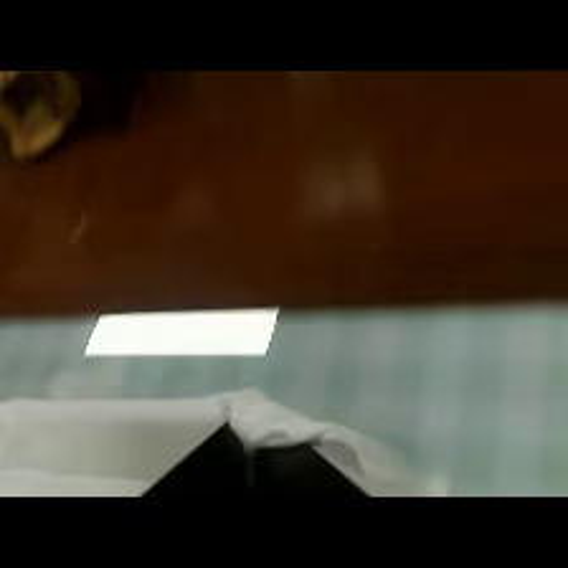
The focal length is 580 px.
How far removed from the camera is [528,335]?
22.47 inches

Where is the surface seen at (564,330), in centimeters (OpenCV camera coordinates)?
(30.5, 1.4, 56.1)

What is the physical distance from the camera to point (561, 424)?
0.511 metres

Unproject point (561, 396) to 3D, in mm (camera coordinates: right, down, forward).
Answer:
(284, 73, 526)

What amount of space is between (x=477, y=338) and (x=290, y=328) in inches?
8.07

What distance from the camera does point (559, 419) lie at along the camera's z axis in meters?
0.513

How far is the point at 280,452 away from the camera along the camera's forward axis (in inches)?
6.29

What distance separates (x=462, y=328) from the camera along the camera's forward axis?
0.602 metres

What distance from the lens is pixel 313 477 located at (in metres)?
0.140

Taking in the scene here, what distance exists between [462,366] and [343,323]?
0.456 ft

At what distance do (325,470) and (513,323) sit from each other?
1.653ft

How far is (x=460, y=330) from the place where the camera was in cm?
60.2

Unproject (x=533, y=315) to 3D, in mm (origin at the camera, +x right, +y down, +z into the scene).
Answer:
(284, -1, 577)

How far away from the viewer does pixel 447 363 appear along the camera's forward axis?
1.922ft

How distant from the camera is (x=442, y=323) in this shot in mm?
613
